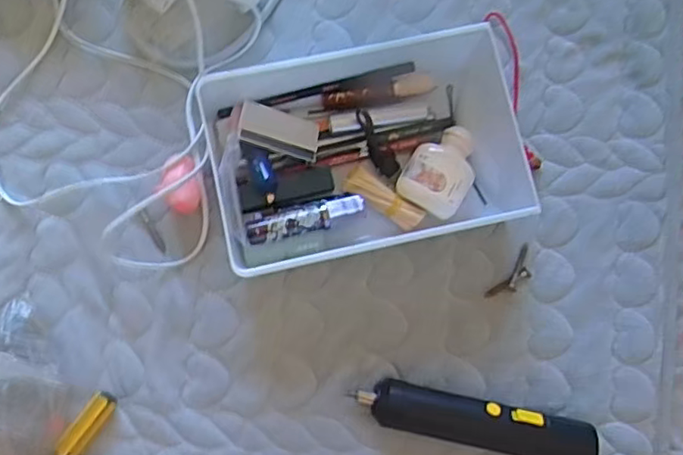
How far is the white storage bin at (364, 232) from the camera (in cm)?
45.3
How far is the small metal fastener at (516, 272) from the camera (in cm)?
47.7
